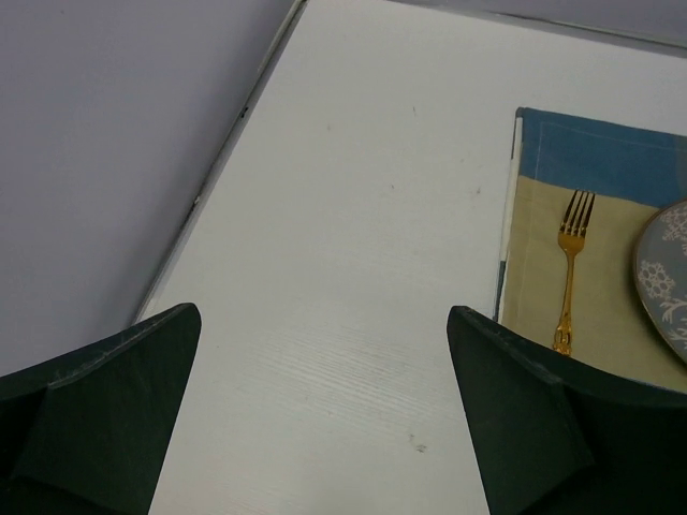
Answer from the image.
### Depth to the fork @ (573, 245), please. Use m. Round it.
0.43

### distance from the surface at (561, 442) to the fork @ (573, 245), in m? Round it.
0.42

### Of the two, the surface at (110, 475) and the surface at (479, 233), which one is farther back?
surface at (479, 233)

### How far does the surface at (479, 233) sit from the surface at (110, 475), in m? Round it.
0.41

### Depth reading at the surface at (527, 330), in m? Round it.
0.40

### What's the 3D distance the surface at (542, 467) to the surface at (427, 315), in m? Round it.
0.33

